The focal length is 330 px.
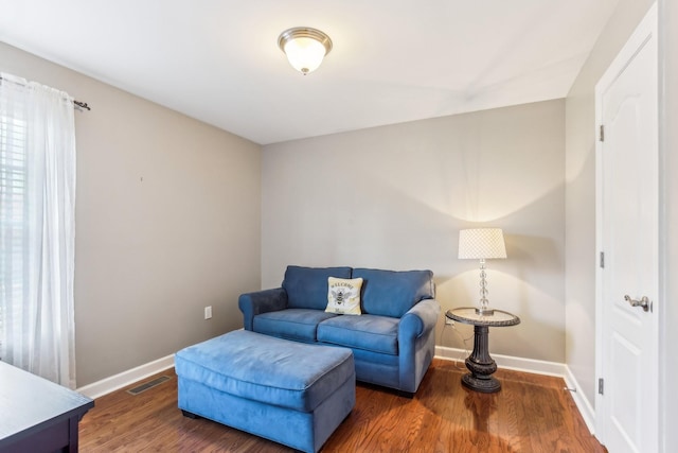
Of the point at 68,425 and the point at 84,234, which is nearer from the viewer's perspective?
the point at 68,425

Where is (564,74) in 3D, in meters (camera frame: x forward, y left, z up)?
(2.48, -1.71, 1.15)

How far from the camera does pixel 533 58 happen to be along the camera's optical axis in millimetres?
2273

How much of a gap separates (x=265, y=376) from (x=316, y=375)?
29 cm

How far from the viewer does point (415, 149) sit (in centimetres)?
348

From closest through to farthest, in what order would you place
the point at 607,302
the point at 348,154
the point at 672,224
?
the point at 672,224
the point at 607,302
the point at 348,154

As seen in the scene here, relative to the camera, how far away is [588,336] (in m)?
2.17

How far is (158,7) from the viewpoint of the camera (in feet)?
5.79

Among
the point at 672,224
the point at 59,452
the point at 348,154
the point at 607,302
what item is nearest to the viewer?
the point at 59,452

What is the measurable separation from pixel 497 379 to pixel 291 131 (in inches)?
128

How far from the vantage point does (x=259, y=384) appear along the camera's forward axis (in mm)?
1834

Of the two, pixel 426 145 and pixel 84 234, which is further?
pixel 426 145

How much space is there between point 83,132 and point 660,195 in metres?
3.46

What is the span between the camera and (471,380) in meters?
2.67

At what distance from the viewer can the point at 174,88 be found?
106 inches

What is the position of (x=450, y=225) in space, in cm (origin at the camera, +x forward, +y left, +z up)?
(329, -113, 1)

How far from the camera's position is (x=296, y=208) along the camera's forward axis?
13.6 feet

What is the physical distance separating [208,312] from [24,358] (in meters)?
1.55

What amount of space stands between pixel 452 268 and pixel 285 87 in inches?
90.9

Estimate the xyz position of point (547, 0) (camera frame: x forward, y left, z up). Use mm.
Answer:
(1710, -1091, 1183)

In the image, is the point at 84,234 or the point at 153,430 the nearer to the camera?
the point at 153,430

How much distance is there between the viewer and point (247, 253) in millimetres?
4082

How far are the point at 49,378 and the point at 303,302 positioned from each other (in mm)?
2042
